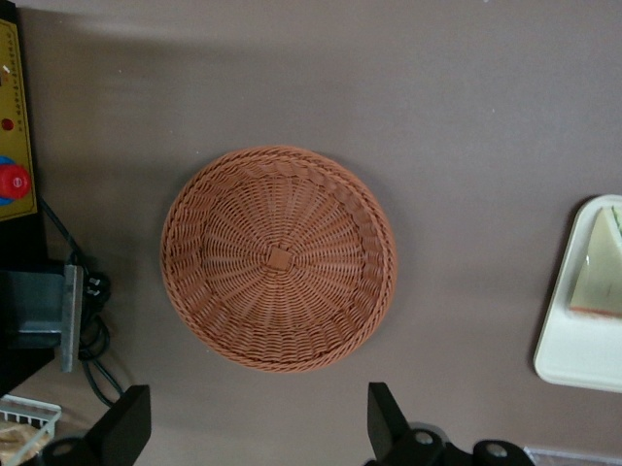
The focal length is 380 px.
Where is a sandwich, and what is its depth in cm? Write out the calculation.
Pixel: (598, 277)
Endpoints: (595, 219), (595, 313)
Size in pixels = 313 - 219 = 94 px
Physical size: about 12.6 cm
Distance = focal length * physical size / size in pixels = 380 * 12.6 / 94 = 50.9 cm
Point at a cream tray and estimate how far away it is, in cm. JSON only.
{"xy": [584, 360], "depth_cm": 51.7}
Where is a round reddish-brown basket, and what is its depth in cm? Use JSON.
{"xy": [279, 257], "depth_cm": 50.1}
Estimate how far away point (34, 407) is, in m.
0.609
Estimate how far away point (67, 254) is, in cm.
53.8
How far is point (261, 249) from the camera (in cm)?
50.0
